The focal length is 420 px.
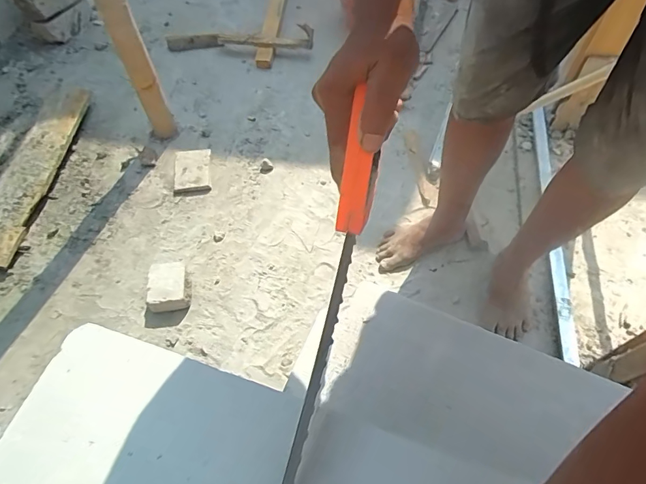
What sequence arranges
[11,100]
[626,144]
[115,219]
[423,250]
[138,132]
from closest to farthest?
1. [626,144]
2. [423,250]
3. [115,219]
4. [138,132]
5. [11,100]

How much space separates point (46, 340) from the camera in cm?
101.2

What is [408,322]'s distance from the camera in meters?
0.529

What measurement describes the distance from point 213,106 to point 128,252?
0.559m

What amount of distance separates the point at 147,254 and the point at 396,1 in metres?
0.958

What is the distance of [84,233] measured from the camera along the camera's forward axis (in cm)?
114.3

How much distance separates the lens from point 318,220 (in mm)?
1116

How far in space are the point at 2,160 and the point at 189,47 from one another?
0.719 metres

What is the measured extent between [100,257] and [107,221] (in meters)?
0.110

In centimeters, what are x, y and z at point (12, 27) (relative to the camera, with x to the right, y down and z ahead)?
(-118.3, -82.0, 161.3)

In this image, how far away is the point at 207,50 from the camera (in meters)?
1.512

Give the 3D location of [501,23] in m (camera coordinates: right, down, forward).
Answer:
(0.232, -0.284, 0.550)

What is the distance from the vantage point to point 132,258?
3.584ft

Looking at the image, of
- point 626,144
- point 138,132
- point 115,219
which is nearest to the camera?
point 626,144

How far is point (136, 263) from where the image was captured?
1.084m

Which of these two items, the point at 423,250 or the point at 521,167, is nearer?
the point at 423,250

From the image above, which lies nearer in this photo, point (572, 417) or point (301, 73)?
point (572, 417)

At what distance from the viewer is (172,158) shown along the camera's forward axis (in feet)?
4.099

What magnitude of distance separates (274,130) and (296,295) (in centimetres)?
56.0

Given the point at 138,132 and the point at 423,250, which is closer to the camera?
the point at 423,250

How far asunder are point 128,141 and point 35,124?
32.7 centimetres

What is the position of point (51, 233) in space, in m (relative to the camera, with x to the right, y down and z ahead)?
(-0.737, -0.022, 1.150)

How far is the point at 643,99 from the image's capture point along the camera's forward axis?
494 mm
